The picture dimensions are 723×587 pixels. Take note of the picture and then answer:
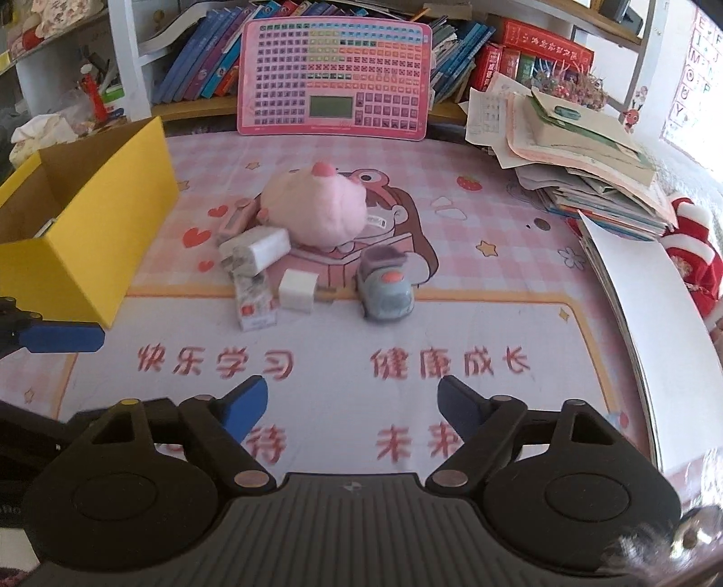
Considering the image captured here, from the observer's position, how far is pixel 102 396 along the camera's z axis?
0.725ft

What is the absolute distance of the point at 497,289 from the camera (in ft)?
1.030

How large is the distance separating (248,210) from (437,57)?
17.99 inches

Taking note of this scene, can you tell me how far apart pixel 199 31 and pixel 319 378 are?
0.649m

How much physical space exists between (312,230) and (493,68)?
51.5 cm

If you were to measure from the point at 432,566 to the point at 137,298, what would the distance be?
0.336 meters

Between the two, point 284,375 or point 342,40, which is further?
point 342,40

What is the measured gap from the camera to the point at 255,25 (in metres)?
0.409

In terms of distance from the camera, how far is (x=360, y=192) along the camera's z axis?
30.7cm

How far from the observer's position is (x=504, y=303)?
30.4 centimetres

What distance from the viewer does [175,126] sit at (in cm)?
56.0

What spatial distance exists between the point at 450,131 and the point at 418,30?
0.197m

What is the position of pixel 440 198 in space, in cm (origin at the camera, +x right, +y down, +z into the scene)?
(11.7, -13.1, 40.6)

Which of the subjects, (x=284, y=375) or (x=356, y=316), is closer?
(x=284, y=375)

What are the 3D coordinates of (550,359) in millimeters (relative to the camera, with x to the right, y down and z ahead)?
(183, 53, 265)

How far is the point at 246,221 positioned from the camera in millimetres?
345

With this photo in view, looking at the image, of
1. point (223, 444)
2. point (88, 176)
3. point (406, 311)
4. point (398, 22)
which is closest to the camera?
point (223, 444)

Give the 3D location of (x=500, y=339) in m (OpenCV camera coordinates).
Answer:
(0.135, 0.034, 0.278)

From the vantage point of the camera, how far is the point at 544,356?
0.879 ft

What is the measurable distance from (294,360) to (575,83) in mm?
695

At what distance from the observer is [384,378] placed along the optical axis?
0.828 ft

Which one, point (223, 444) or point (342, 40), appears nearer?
point (223, 444)

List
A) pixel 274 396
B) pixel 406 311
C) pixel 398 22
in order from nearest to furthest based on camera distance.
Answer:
pixel 274 396, pixel 406 311, pixel 398 22
